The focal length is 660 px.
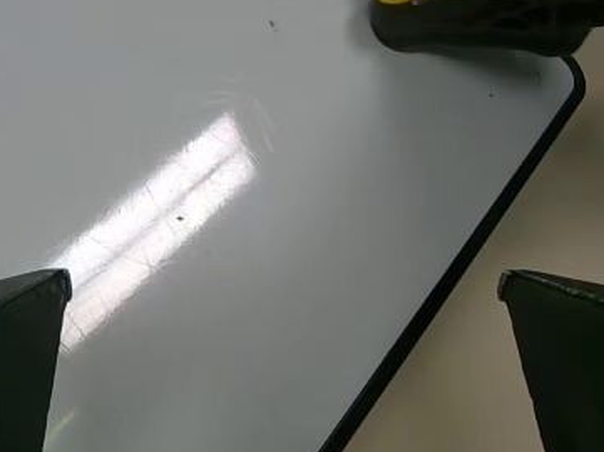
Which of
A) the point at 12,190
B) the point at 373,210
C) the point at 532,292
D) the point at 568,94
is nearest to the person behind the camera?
the point at 532,292

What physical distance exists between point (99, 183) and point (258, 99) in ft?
0.178

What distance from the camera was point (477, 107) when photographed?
8.91 inches

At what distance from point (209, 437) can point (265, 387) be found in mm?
18

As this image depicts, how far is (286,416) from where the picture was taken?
0.158m

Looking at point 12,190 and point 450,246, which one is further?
point 450,246

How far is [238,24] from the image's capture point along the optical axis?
19.9cm

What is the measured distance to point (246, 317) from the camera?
164 mm

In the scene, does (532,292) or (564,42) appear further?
(564,42)

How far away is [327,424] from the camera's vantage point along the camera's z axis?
6.35 inches

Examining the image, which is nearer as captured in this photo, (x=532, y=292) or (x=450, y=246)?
(x=532, y=292)

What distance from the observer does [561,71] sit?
0.253 meters

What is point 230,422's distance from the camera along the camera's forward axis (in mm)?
152

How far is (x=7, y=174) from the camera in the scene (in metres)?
0.152

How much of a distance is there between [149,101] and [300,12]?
0.063m

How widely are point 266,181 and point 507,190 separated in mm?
83

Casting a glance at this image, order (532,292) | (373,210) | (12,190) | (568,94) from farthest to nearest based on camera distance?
1. (568,94)
2. (373,210)
3. (12,190)
4. (532,292)

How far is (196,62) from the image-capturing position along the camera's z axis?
0.613 feet

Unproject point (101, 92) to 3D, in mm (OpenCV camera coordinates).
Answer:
(-53, -35, 171)

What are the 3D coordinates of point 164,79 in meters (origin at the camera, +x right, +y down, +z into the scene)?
(-0.038, -0.041, 0.180)

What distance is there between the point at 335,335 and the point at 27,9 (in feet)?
0.392

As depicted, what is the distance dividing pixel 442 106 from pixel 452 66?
1.9 cm

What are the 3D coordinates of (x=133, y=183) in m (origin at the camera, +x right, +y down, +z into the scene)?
(-0.043, -0.011, 0.165)
